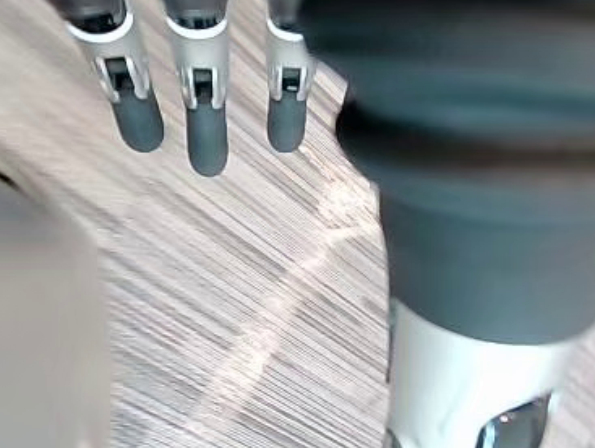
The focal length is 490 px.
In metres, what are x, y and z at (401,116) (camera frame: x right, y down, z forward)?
(0.012, -0.012, 0.060)

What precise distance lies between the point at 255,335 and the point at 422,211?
0.56 m

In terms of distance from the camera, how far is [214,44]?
0.507ft

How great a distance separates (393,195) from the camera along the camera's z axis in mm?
67

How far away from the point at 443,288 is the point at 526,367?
2.2 centimetres

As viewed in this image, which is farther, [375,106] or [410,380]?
[410,380]

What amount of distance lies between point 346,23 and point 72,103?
53.0cm

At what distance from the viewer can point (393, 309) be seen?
88mm

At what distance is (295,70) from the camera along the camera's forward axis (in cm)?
17.1

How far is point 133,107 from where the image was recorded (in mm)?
174

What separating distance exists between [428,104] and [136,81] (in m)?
0.13

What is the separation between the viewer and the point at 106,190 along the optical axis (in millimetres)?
527

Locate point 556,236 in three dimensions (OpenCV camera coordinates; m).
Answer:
(0.032, 0.002, 0.063)

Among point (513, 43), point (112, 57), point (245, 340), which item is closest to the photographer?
point (513, 43)

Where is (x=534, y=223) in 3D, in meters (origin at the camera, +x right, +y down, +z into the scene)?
(0.028, 0.000, 0.061)

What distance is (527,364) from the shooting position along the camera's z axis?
0.08 metres

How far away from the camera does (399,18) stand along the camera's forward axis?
54 mm

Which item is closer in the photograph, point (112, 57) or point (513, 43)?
point (513, 43)

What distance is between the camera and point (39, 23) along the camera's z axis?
50.8 cm

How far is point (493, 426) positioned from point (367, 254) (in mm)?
626

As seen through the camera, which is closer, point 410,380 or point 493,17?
point 493,17

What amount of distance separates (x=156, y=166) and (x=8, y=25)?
193mm

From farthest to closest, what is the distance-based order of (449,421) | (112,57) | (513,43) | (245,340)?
(245,340) > (112,57) > (449,421) > (513,43)
